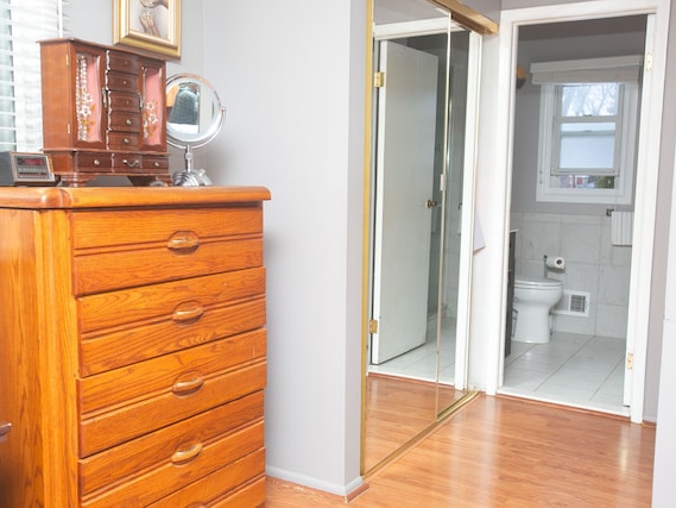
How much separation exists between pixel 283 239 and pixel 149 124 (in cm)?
74

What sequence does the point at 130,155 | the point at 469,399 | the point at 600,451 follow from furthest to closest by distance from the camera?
the point at 469,399 > the point at 600,451 > the point at 130,155

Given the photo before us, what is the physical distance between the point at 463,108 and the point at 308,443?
76.8 inches

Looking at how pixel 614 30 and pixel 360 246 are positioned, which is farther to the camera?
pixel 614 30

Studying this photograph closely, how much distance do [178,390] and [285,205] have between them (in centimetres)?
91

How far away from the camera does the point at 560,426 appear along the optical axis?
3.53 metres

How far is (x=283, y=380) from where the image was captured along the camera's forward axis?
109 inches

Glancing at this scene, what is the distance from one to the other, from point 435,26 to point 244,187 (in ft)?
4.97

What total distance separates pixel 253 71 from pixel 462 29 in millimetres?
1350

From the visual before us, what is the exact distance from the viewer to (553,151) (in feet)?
18.6

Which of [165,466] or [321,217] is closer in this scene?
[165,466]

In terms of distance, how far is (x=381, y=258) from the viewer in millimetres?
3064

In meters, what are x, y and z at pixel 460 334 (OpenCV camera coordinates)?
(0.66, 0.44, 3.93)

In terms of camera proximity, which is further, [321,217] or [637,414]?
[637,414]

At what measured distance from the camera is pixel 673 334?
79.7 inches

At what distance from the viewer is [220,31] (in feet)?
9.07

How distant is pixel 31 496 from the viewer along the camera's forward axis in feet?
5.80

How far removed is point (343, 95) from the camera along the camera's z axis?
8.30 feet

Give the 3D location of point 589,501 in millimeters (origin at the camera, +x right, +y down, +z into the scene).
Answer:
(942, 925, 2709)

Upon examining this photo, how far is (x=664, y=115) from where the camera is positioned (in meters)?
3.44

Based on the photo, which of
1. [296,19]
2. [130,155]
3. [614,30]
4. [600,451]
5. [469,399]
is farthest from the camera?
[614,30]

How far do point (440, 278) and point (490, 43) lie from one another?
4.33ft

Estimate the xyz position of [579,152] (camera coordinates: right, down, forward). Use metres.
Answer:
(1.86, -0.78, 5.59)
